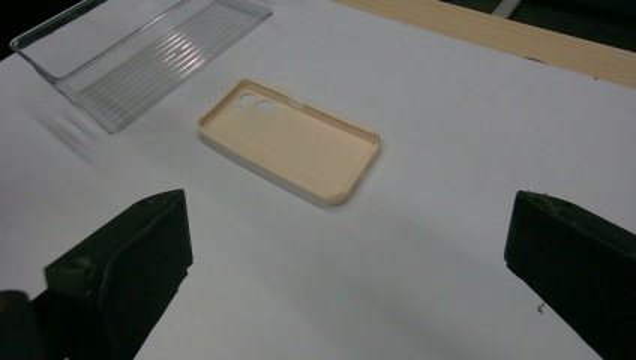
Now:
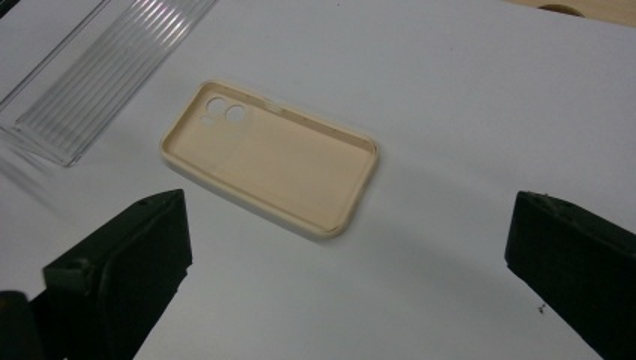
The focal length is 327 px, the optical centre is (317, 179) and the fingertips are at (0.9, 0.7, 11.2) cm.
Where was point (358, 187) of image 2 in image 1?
[361, 167]
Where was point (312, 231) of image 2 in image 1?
[319, 196]
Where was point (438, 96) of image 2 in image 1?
[434, 109]
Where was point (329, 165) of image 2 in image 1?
[338, 150]
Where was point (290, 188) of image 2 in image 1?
[303, 164]
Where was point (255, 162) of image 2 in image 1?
[276, 144]
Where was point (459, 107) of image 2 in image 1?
[450, 118]
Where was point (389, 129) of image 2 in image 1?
[391, 128]
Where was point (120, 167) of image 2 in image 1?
[159, 138]
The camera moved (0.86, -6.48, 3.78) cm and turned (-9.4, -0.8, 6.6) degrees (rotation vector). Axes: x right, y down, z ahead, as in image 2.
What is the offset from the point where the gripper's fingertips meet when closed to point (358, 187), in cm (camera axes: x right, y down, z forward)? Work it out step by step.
In image 1: (361, 167)
Lens distortion: small
Without the rotation = (361, 167) rotated by (9.4, 0.8, -6.6) degrees = (362, 107)
Shift in y = 107 − 187 = -80 px
Pixels from centre = 107 − 179 = -72 px
Depth = (focal length × move down − pixels from centre × move ahead) / shift = (327 × (-6.48) − (-72) × 3.78) / (-80) = (-2118.96 − (-272.16)) / (-80) = -1846.8 / (-80) = 23.1 cm
Right of the camera = (x − centre x) × depth / focal length = (358 − 317) × 23.1 / 327 = 2.9 cm
Down from the camera = (y − centre y) × depth / focal length = (187 − 179) × 23.1 / 327 = 0.6 cm
Offset = (right, down, depth) − fingertips = (2.9, 0.6, 23.1) − (0.9, 0.7, 11.2) = (2.0, -0.1, 11.9) cm
Would the fingertips close on that exact spot? no
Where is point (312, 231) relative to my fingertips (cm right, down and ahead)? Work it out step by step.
In image 1: (319, 196)
Lens distortion: small
Without the rotation = (319, 196) rotated by (9.4, 0.8, -6.6) degrees = (322, 142)
Shift in y = 142 − 231 = -89 px
Pixels from centre = 142 − 179 = -37 px
Depth = (focal length × move down − pixels from centre × move ahead) / shift = (327 × (-6.48) − (-37) × 3.78) / (-89) = (-2118.96 − (-139.86)) / (-89) = -1979.1 / (-89) = 22.2 cm
Right of the camera = (x − centre x) × depth / focal length = (312 − 317) × 22.2 / 327 = -0.3 cm
Down from the camera = (y − centre y) × depth / focal length = (231 − 179) × 22.2 / 327 = 3.5 cm
Offset = (right, down, depth) − fingertips = (-0.3, 3.5, 22.2) − (0.9, 0.7, 11.2) = (-1.2, 2.8, 11.0) cm
Would the fingertips close on that exact spot? no
